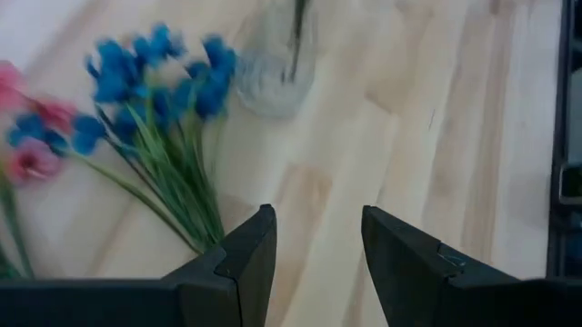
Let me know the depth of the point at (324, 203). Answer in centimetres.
Roughly 25.6 centimetres

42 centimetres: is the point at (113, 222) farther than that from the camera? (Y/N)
N

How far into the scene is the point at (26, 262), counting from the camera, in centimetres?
Roughly 19.6 centimetres

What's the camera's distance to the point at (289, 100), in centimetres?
Roughly 27.4 centimetres

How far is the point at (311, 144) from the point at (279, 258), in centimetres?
Roughly 10.2 centimetres

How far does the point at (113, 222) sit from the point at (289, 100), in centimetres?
Roughly 17.5 centimetres

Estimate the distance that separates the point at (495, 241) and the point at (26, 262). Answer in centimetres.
Roughly 38.6 centimetres

